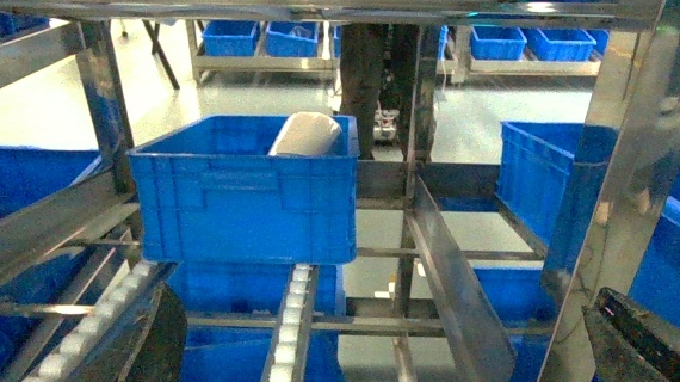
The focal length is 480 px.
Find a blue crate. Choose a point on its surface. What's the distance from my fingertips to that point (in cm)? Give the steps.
Where the fingertips would meet: at (391, 313), depth ≈ 10.0 cm
Blue crate: at (221, 199), depth ≈ 65.9 cm
Forward = object depth - fingertip depth = 65.9 - 10.0 = 55.9 cm
Right of the fingertips ≈ -18.3 cm
Down from the fingertips ≈ -2.9 cm
Distance = √(forward² + right² + down²) = √(55.9² + (-18.3)² + (-2.9)²) = 58.9 cm
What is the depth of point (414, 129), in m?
1.022
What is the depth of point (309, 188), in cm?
65.4
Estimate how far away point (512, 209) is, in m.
0.957
